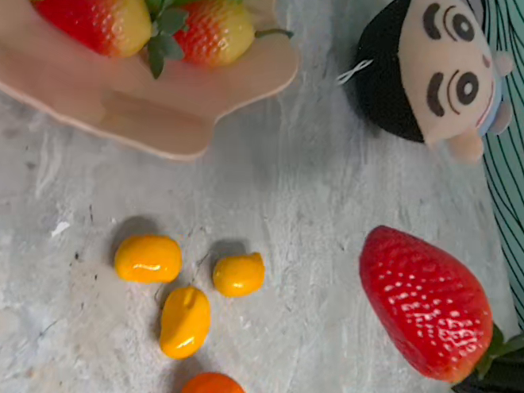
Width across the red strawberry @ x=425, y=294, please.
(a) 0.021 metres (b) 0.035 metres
b
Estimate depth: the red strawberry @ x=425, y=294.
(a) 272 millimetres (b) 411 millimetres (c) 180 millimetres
c
